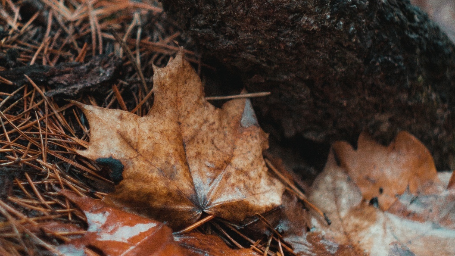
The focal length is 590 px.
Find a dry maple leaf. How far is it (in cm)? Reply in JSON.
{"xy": [185, 153], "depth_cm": 30.0}
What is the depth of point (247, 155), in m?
0.302
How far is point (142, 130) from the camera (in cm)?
29.3
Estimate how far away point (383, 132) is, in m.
0.338
